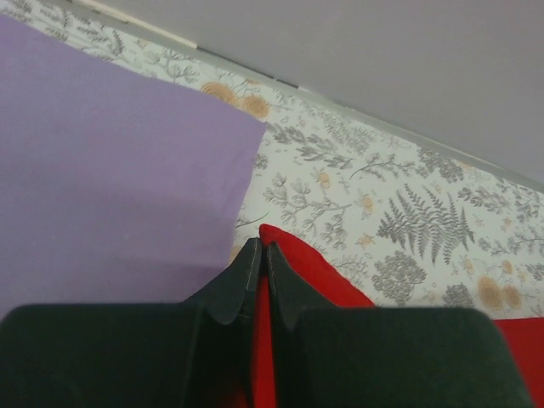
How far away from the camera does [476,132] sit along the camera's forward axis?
1.500 ft

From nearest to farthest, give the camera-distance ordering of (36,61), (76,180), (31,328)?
(31,328)
(76,180)
(36,61)

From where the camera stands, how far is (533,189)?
0.519 m

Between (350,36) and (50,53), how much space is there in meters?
0.282

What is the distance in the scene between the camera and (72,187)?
9.49 inches

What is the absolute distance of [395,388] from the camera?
2.8 centimetres

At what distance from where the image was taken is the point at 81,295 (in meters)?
0.217

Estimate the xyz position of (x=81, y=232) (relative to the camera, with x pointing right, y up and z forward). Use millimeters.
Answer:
(-129, -18, 231)

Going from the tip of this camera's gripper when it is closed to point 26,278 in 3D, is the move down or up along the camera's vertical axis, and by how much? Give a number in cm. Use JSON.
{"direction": "down", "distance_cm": 2.7}

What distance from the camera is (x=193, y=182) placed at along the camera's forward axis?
277 millimetres

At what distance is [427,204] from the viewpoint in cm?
40.8

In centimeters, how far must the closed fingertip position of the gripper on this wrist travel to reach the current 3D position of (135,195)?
14.8

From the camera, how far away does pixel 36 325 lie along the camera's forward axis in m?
0.032

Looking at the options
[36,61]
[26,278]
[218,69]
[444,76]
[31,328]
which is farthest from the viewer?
[444,76]

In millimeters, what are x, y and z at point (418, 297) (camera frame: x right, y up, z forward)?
(163, -96, 353)

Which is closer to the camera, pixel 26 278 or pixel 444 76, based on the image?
pixel 26 278

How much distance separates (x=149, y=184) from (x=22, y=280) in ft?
0.343

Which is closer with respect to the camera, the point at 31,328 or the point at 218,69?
the point at 31,328

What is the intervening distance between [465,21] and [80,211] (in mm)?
383

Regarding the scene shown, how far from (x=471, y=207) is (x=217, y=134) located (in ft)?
1.156

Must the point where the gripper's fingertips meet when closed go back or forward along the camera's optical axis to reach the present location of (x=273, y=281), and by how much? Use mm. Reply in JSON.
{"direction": "back", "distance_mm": 54}

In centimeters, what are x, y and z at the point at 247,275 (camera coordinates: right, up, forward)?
(-0.5, -2.0, 9.9)

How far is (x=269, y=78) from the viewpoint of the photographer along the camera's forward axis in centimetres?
38.4

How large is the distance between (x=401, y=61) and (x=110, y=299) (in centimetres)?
37.0

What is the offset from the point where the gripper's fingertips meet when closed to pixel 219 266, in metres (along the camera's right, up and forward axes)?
(-0.034, -0.028, 0.110)

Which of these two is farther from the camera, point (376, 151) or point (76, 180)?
point (376, 151)

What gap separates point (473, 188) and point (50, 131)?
0.497 m
